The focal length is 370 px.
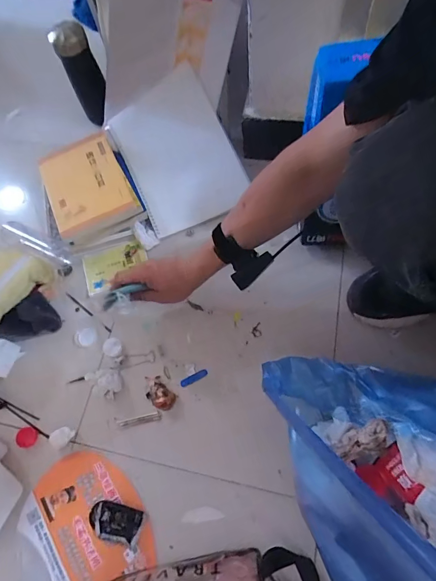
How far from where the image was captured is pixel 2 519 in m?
0.522

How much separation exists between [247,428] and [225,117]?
58.5 centimetres

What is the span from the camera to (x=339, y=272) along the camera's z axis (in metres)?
0.645

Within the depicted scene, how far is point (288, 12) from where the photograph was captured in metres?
0.528

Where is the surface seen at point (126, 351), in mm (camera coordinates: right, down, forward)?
(-158, 104, 630)

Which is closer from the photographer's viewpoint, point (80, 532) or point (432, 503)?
point (432, 503)

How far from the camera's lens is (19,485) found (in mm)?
546

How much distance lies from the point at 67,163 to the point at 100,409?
1.460 ft

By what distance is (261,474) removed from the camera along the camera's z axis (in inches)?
21.55

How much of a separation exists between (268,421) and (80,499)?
12.02 inches

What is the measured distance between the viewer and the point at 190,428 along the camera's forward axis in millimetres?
580

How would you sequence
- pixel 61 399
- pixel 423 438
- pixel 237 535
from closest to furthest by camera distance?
pixel 423 438 → pixel 237 535 → pixel 61 399

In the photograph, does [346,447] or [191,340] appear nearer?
[346,447]

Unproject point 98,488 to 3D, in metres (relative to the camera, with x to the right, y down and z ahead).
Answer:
(-0.180, 0.299, 0.554)

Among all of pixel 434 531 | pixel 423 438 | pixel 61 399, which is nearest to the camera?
pixel 434 531

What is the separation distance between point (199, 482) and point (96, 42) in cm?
95.2

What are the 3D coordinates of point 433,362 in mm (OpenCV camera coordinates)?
(340, 113, 580)

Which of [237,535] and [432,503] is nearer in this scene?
[432,503]

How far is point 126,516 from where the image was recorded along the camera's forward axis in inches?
20.80

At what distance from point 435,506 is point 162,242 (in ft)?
1.809

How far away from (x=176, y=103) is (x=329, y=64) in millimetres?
314

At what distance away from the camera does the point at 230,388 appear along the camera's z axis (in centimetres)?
60.2

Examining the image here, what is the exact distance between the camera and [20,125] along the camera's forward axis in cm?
85.3
